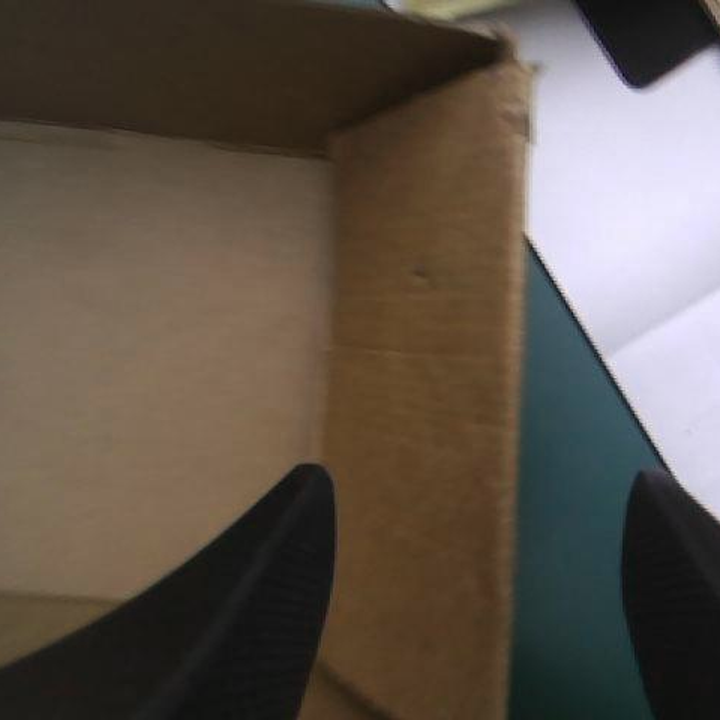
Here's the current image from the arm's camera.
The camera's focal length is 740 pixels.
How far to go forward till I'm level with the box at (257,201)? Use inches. 7.1 in.
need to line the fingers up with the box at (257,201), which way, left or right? Left.
